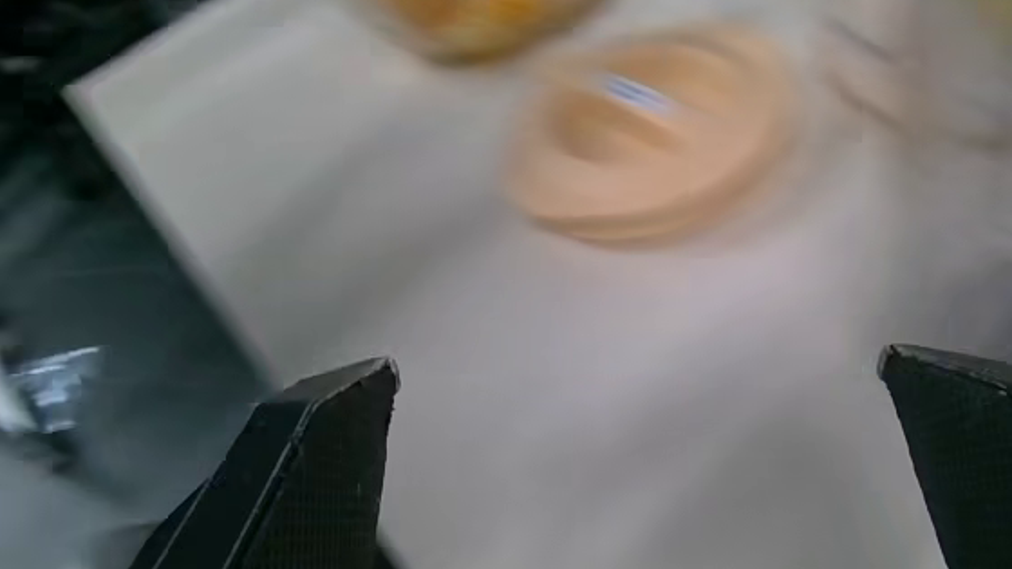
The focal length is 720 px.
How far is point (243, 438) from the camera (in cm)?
7.1
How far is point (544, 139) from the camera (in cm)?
32.8
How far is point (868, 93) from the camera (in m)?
0.302
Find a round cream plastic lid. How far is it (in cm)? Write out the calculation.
Pixel: (651, 132)
Endpoints: (508, 165), (796, 109)
Span in the image = sqrt((796 - 508)^2 + (165 - 109)^2) = 293 px
Real span: about 13.6 cm
Depth = focal length * real span / span in the image = 720 * 13.6 / 293 = 33.4 cm
